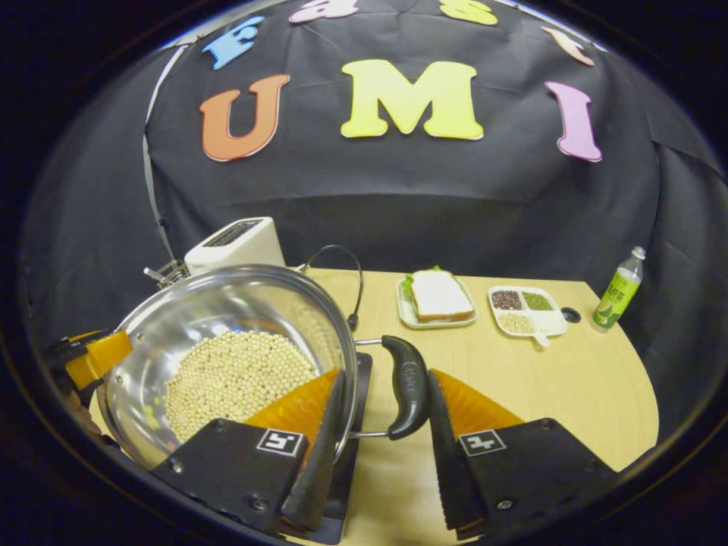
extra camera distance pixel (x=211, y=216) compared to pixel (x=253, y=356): 48.0 cm.
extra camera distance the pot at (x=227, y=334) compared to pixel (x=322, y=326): 5.5 cm.
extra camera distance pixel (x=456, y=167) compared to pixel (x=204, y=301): 30.6 cm.
